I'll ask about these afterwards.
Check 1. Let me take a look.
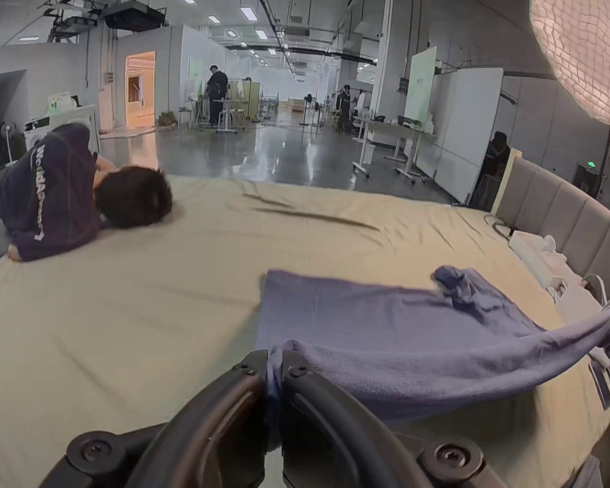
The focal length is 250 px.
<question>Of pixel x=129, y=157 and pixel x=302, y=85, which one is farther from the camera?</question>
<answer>pixel x=302, y=85</answer>
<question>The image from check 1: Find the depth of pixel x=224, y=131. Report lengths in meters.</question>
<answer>about 4.94 metres</answer>
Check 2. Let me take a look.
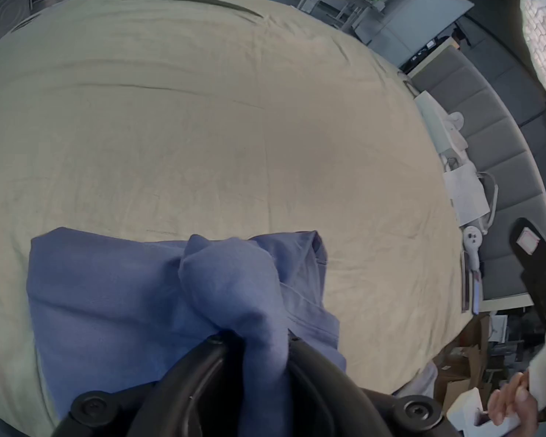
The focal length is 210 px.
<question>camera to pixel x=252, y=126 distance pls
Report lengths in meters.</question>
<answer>about 0.23 metres</answer>
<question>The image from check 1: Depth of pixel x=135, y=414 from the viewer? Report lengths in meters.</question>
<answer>about 0.22 metres</answer>
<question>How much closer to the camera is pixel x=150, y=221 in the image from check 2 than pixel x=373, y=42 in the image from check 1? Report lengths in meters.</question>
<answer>5.17 metres</answer>
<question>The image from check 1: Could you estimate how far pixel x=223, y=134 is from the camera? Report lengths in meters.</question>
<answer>about 4.71 metres</answer>
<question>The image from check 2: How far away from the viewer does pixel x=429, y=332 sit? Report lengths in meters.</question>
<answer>about 0.26 metres</answer>
